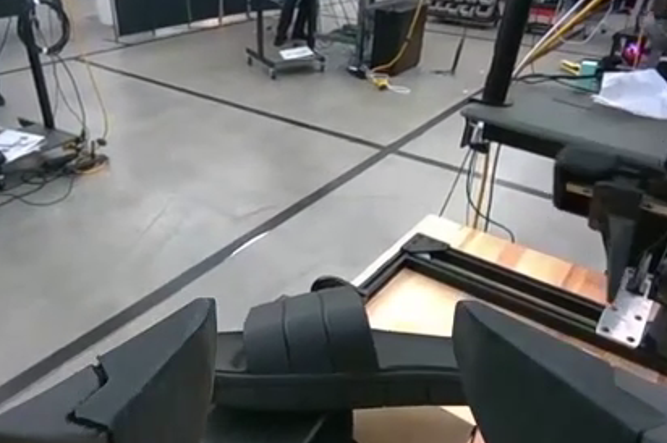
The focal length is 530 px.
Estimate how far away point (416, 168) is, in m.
2.996
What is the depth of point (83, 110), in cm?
370.9
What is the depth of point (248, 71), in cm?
460.8
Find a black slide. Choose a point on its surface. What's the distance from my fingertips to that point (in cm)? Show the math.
Where the fingertips would meet: pixel (338, 320), depth ≈ 11.0 cm
Black slide: pixel (308, 362), depth ≈ 35.5 cm
Ahead = object depth - fingertip depth = 35.5 - 11.0 = 24.5 cm
Right of the fingertips ≈ 0.3 cm
Down from the fingertips ≈ 7.2 cm
Straight-line distance = √(ahead² + right² + down²) = √(24.5² + 0.3² + 7.2²) = 25.5 cm
